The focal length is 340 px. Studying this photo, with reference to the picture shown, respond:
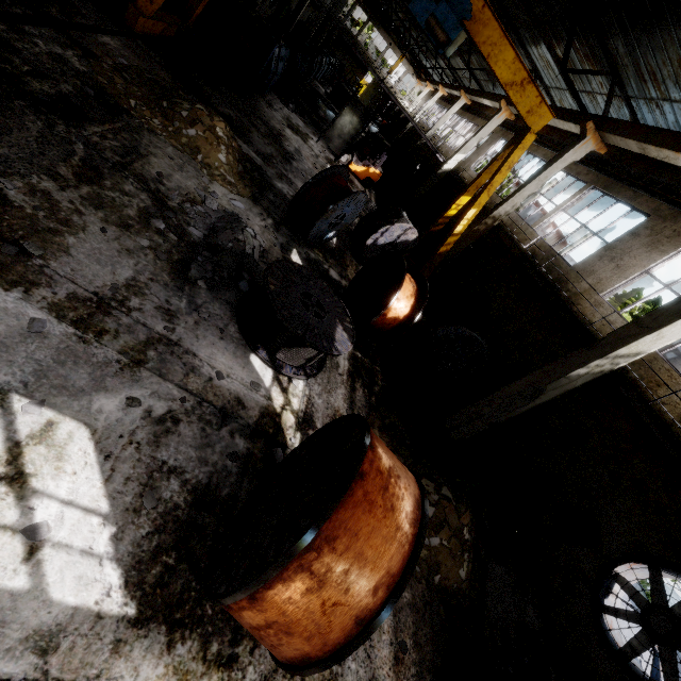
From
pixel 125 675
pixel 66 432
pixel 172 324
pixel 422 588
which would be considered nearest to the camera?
pixel 125 675

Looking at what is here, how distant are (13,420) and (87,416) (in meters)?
0.56

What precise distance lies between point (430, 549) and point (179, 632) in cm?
411

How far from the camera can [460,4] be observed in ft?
30.3

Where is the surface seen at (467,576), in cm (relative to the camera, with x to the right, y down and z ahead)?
(223, 413, 597)

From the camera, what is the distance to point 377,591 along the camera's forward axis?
100 inches

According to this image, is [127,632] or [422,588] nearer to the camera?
[127,632]

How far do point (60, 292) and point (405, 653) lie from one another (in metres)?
6.31

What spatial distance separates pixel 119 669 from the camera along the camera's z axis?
267cm

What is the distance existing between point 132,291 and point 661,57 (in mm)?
14603

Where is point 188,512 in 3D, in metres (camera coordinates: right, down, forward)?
(-1.62, 1.84, 3.64)

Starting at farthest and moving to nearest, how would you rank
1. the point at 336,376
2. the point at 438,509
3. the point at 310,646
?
the point at 336,376, the point at 438,509, the point at 310,646

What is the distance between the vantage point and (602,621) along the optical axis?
22.2 ft

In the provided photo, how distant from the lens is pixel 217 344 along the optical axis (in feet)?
17.2

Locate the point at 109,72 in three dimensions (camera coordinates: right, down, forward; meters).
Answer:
(-4.99, -5.77, 7.34)

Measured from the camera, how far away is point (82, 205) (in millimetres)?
4902

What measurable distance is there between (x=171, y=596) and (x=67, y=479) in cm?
144

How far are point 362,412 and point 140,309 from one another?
14.2 feet

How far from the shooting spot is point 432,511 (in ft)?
19.6

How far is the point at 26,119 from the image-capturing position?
5059 millimetres

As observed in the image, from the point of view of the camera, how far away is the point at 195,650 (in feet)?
10.0

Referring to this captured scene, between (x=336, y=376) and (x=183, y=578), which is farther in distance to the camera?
(x=336, y=376)

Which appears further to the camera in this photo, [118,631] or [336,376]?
[336,376]
